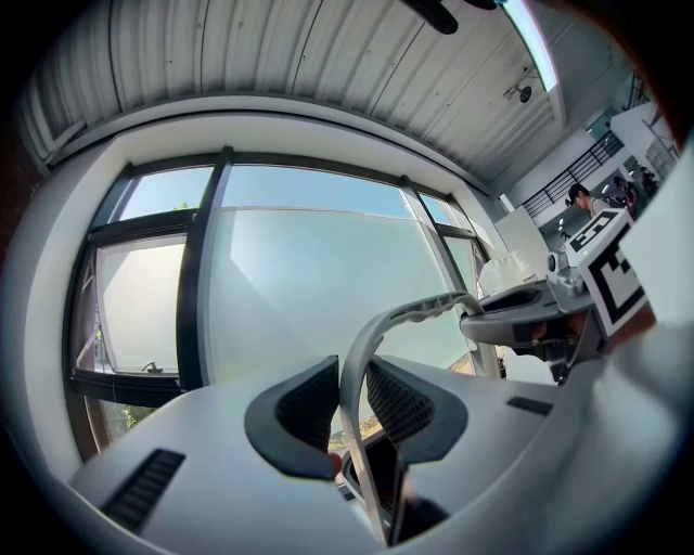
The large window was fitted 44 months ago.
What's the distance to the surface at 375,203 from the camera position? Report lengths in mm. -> 1328
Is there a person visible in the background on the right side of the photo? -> Yes, a person with dark hair can be seen in the background on the right.
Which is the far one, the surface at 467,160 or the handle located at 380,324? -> surface at 467,160
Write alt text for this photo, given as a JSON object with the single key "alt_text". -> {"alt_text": "Fisheye view of a gripper holding a curved grey strip in front of large windows, under a ribbed ceiling."}
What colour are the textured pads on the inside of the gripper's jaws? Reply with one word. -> Black
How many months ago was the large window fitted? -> 44 months ago
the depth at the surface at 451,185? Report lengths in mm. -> 1831
